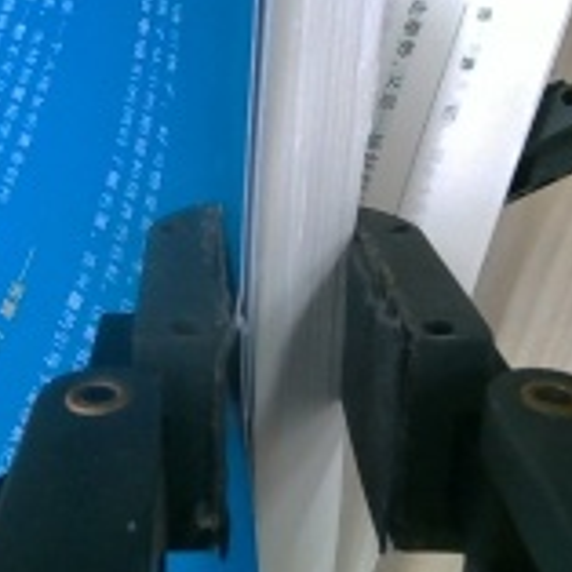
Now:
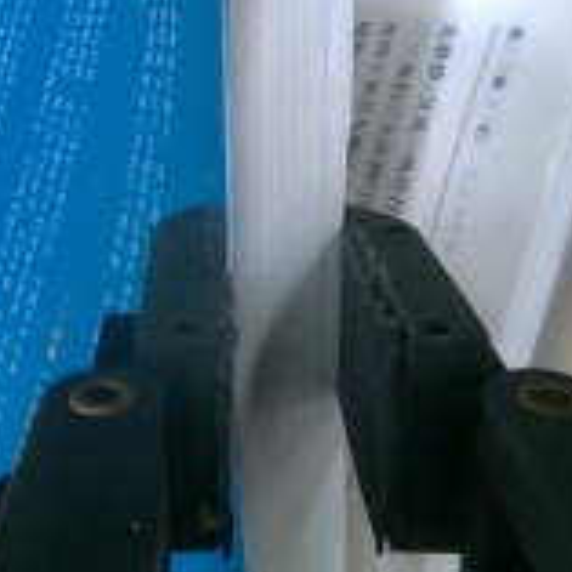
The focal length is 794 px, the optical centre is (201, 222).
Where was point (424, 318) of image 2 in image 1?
on the gripper
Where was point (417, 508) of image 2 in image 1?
on the gripper
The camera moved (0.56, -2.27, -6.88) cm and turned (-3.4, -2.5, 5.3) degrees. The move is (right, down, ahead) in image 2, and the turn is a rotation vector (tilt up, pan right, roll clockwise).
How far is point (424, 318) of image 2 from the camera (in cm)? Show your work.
Match in image 1: it moves with the camera, so can't triangulate
Depth by eye ~ 8.0 cm
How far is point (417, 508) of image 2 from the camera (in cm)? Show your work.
Match in image 1: it moves with the camera, so can't triangulate
Depth by eye ~ 8.0 cm
